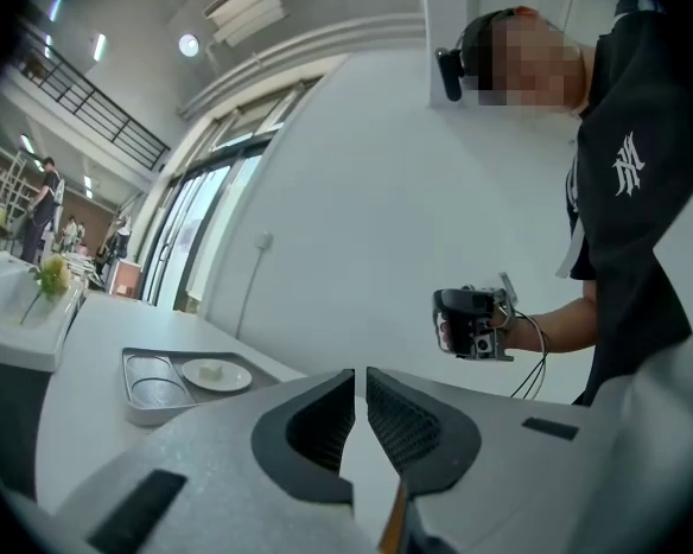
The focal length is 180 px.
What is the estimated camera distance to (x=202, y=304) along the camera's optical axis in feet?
3.035

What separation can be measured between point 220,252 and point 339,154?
0.939 metres

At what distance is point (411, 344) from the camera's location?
64.3 cm

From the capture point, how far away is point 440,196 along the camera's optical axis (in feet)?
2.459

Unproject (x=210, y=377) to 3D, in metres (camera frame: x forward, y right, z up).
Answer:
(0.331, -0.321, -0.234)

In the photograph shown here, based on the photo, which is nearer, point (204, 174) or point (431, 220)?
point (431, 220)

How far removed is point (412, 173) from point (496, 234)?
19.78 inches

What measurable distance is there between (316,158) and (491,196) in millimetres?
1009

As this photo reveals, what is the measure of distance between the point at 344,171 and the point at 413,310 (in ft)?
2.650

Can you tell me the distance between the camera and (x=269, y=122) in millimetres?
1685

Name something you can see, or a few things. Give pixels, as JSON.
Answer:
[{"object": "tray", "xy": [147, 393]}]

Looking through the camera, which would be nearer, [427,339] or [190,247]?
[427,339]

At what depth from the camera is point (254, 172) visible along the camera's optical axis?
1096mm

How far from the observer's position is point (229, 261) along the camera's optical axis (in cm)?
96.7

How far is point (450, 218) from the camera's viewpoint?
716 mm

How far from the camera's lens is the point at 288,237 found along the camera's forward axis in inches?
35.28

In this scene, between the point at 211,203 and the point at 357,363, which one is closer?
the point at 357,363

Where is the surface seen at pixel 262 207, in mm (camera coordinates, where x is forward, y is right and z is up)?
(1003, -509, 427)
